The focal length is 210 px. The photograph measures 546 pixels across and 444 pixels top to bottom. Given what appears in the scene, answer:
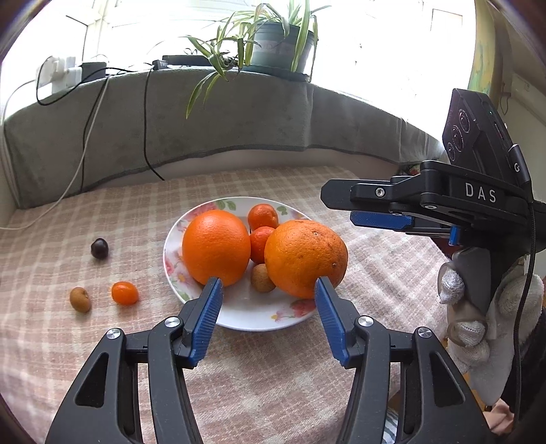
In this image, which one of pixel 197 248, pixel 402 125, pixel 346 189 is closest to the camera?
pixel 346 189

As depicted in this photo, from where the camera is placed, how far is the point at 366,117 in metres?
0.458

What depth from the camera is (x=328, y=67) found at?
3.394 ft

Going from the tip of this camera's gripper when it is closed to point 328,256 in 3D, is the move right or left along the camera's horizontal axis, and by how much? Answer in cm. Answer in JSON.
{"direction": "right", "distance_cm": 4.6}

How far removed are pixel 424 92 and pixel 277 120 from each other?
207.8cm

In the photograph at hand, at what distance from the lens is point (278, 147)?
387 millimetres

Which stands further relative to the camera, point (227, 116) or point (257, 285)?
point (227, 116)

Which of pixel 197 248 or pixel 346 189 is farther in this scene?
pixel 197 248

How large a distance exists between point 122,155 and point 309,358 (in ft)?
1.308

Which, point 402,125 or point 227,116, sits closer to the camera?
point 227,116

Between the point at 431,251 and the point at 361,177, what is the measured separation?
1.190 feet

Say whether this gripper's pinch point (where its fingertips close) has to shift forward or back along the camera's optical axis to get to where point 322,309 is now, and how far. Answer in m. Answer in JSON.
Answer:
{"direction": "back", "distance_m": 0.030}

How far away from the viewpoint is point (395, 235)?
1.057 feet

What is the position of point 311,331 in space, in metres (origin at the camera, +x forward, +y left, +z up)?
(0.180, -0.041, -0.099)

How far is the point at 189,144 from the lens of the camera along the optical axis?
0.339m

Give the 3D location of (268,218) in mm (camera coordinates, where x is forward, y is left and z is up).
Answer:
(236, 0, 10)

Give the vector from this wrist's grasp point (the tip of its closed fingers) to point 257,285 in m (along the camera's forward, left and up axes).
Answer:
(0.061, 0.011, -0.019)

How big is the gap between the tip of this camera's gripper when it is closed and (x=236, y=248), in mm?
52

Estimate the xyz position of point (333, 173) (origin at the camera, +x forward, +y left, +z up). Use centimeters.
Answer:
(47.4, -15.4, 12.9)

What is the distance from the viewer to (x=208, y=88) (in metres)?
0.244

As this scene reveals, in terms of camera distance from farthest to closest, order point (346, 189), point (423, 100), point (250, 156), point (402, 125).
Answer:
point (423, 100) > point (402, 125) > point (250, 156) > point (346, 189)

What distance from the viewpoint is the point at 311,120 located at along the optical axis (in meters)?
0.401

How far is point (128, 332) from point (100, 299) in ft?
0.182

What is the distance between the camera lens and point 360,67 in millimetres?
1069

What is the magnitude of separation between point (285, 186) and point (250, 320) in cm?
27.5

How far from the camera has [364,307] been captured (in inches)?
8.14

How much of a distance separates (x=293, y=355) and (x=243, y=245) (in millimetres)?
108
